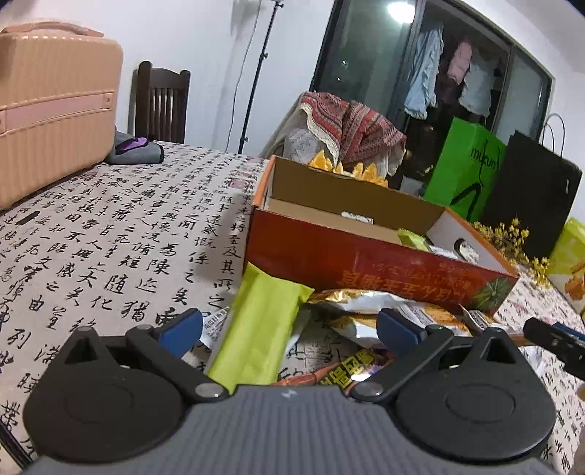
### Is it the case that the box seen at <366, 263> is closer to the camera than the long green packet seen at <260, 329>?
No.

### Which is closest to the camera between pixel <308, 137> and the calligraphy-print cloth seen at <110, 249>?
The calligraphy-print cloth seen at <110, 249>.

### which one closer to camera, pixel <91, 338> or pixel <158, 92>?
Pixel <91, 338>.

### Estimate depth: pixel <462, 56>. Report lengths in inches. Round it.
72 in.

